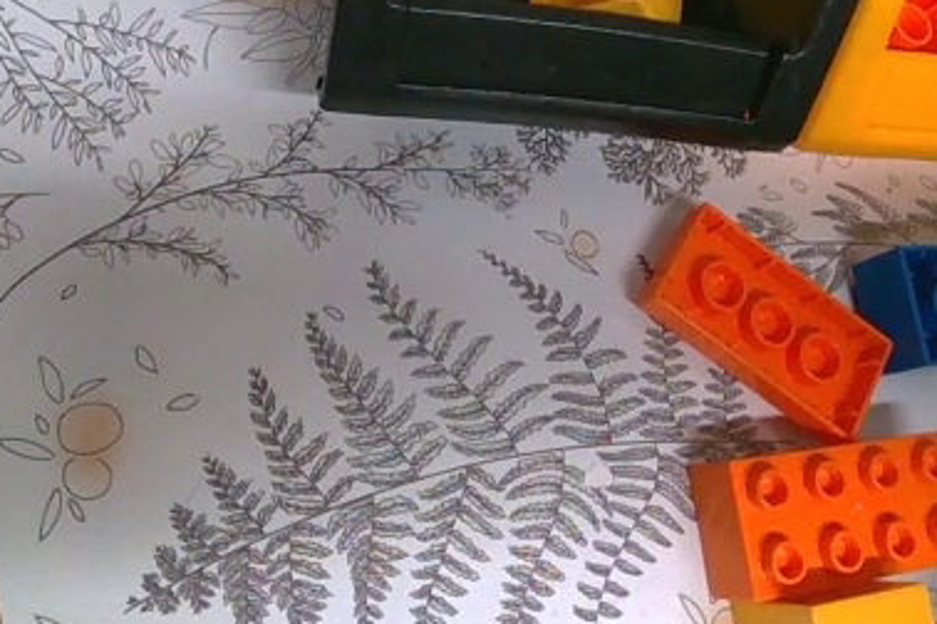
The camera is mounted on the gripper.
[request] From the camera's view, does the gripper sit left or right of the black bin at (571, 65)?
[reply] left
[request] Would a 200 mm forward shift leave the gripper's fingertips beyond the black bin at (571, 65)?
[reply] yes
